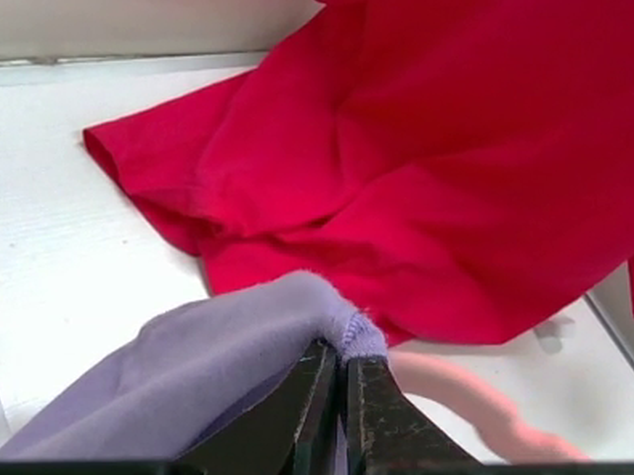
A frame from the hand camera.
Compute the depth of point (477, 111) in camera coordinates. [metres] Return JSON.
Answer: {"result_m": 0.58}
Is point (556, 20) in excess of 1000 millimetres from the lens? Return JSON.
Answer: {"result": false}
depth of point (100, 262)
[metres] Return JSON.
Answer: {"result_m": 0.47}
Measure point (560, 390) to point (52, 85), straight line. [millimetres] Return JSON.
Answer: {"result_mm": 535}
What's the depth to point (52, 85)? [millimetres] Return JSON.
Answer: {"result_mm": 549}
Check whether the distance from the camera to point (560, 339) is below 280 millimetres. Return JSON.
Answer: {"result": false}
